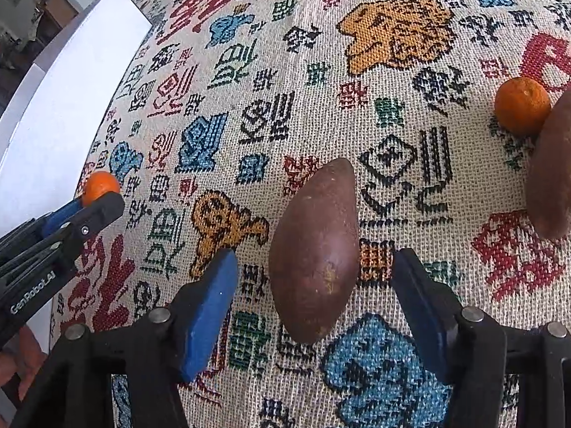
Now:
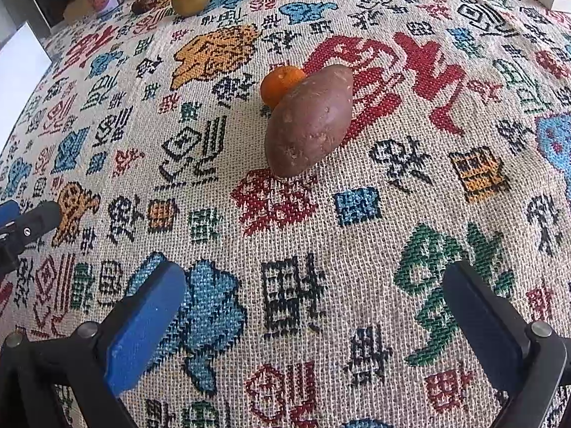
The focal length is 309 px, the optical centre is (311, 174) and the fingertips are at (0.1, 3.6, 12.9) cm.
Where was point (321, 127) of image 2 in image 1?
out of view
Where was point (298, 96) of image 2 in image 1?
out of view
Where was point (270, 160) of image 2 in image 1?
[538, 214]
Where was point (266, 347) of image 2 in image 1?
[498, 420]
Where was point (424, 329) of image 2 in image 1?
out of view
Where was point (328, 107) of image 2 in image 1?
out of view
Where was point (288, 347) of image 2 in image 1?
[518, 418]
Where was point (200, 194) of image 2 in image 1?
[431, 239]
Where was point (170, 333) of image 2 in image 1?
[388, 411]
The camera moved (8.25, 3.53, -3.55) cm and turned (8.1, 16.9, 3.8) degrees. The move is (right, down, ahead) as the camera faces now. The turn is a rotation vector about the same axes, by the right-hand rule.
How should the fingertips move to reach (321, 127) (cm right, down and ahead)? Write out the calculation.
Same point in image 1: out of view, so can't triangulate
Depth by eye ~ 14.8 cm
Right of the camera = (x - centre x) * depth / focal length = (321 - 311) * 14.8 / 309 = 0.5 cm
Down from the camera = (y - centre y) * depth / focal length = (127 - 174) * 14.8 / 309 = -2.3 cm
From the fingertips = (right, down, depth) - fingertips = (0.5, -2.3, 14.8) - (0.1, 3.6, 12.9) = (0.4, -5.9, 1.9) cm
Between the fingers? no
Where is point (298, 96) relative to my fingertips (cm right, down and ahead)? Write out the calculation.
Same point in image 1: out of view, so can't triangulate
Depth by eye ~ 15.4 cm
Right of the camera = (x - centre x) * depth / focal length = (298 - 311) * 15.4 / 309 = -0.6 cm
Down from the camera = (y - centre y) * depth / focal length = (96 - 174) * 15.4 / 309 = -3.9 cm
From the fingertips = (right, down, depth) - fingertips = (-0.6, -3.9, 15.4) - (0.1, 3.6, 12.9) = (-0.7, -7.5, 2.5) cm
Between the fingers? no
